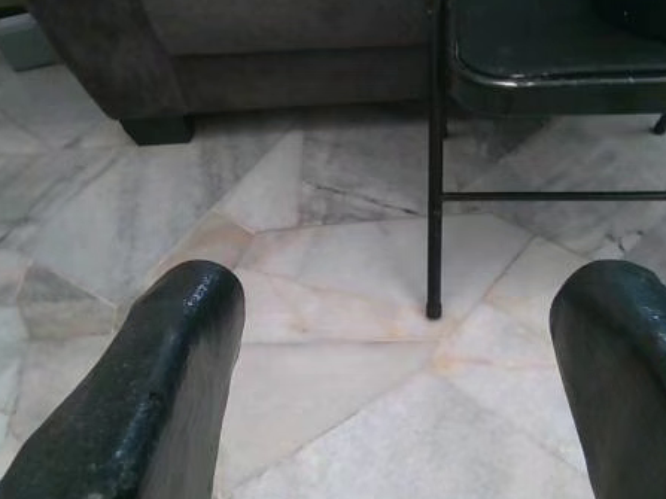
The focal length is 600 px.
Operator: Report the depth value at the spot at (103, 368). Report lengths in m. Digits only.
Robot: 0.071
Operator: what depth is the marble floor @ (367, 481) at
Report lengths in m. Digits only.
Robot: 0.731
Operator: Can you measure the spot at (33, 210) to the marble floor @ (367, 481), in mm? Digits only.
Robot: 811
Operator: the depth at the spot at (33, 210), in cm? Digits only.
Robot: 113.9
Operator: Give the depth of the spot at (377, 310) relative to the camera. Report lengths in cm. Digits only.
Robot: 89.2
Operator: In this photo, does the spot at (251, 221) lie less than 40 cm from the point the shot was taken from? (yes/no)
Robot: No
